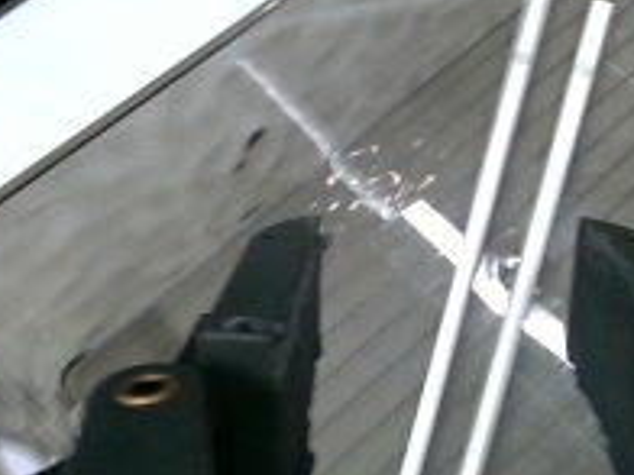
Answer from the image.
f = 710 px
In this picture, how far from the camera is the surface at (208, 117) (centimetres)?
The camera is 19.3 cm from the surface at (208, 117).
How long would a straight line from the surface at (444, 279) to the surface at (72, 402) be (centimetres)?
Estimated: 12.0 cm.
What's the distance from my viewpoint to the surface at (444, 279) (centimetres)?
About 21.4 cm from the camera.
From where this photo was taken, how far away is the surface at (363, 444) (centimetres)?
20.0 cm or so.
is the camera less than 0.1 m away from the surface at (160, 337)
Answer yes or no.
no
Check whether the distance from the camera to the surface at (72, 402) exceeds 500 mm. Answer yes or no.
no
